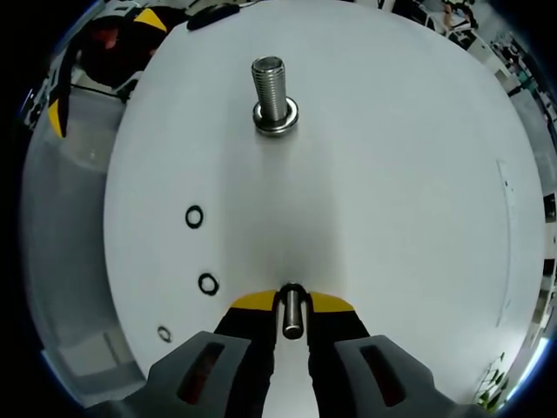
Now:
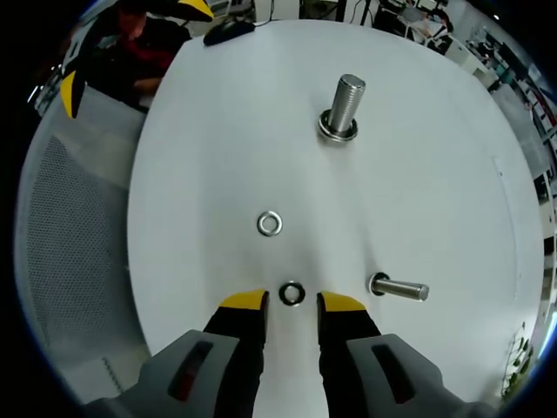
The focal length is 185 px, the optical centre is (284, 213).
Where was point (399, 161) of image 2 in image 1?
[354, 155]
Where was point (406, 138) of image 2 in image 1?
[374, 127]
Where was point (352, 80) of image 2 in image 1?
[264, 62]
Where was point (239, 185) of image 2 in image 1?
[177, 179]
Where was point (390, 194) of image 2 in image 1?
[330, 195]
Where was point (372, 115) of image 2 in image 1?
[334, 99]
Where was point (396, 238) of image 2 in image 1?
[327, 248]
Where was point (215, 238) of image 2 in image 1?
[156, 225]
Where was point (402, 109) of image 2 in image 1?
[380, 93]
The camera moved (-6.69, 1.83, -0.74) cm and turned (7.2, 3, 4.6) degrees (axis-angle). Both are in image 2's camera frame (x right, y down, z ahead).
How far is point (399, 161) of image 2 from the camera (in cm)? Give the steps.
Same point in image 1: (354, 155)
Lens distortion: too large to triangulate
Depth by eye ≈ 15.2 cm
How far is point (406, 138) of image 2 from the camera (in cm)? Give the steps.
Same point in image 1: (374, 127)
Lens distortion: too large to triangulate
Depth by eye ≈ 16.1 cm
